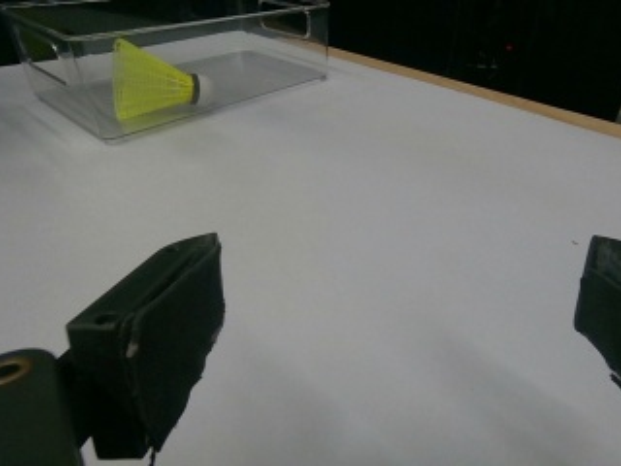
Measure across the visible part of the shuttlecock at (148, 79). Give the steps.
Physical size: about 7.6 cm
Edge pixels: (113, 79), (206, 79)
Size in the image = 206 - 113 = 93 px
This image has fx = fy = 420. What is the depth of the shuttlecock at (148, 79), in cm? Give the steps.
Distance from the camera = focal length * physical size / size in the image = 420 * 7.6 / 93 = 34.3 cm
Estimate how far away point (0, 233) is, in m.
0.234
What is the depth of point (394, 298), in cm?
20.5
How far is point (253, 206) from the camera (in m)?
0.265
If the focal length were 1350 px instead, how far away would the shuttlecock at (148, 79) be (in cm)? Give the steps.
Distance from the camera = focal length * physical size / size in the image = 1350 * 7.6 / 93 = 110.3 cm
